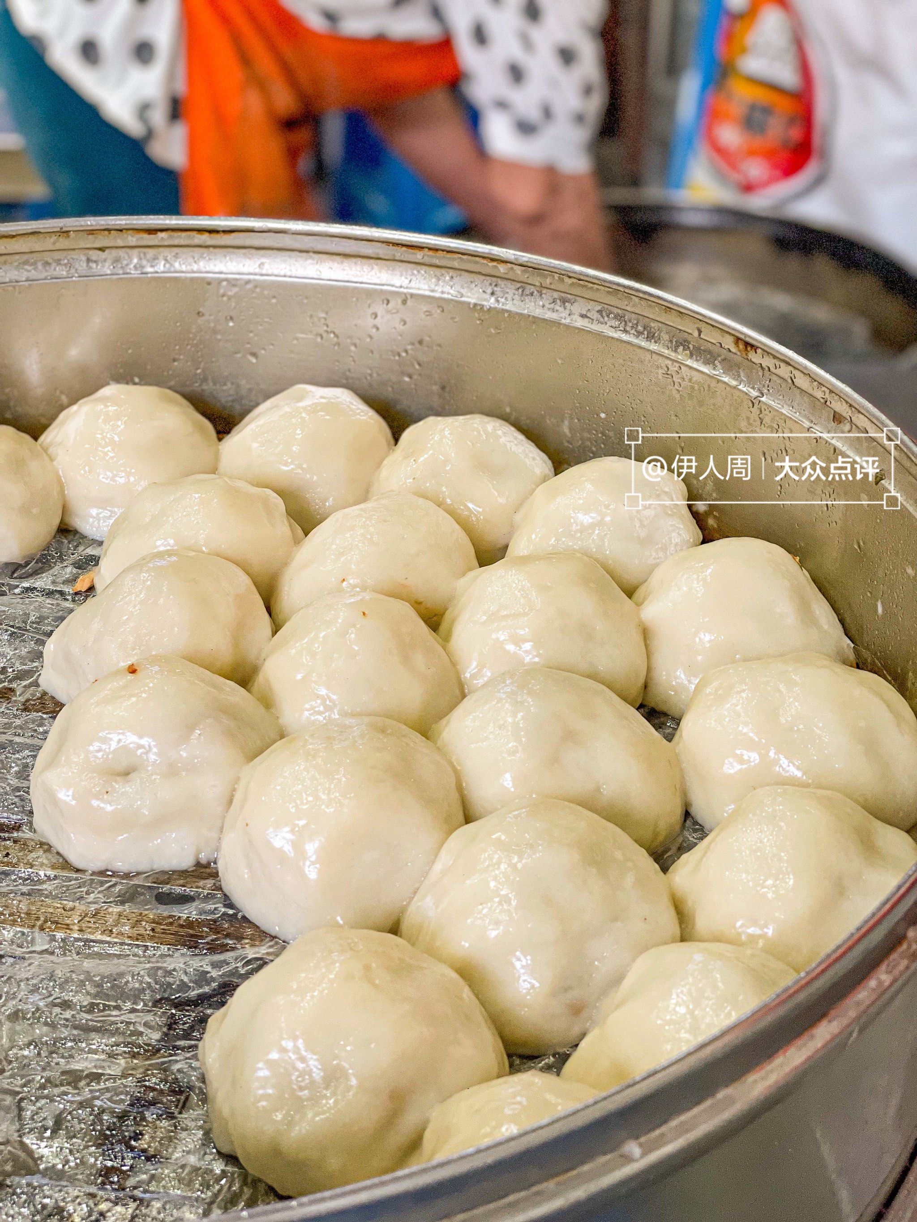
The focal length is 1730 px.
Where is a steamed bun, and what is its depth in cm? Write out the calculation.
Location: (340, 1058)
Endpoints: (213, 1129), (469, 990)
Apparent size = √((469 - 213)² + (1129 - 990)²) = 291 px
Physical size ≈ 7.3 cm
Depth = focal length × physical size / apparent size = 1730 × 7.3 / 291 = 43.4 cm
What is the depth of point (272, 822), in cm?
47.4
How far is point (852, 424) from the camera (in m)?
0.53
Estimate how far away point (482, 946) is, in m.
0.46
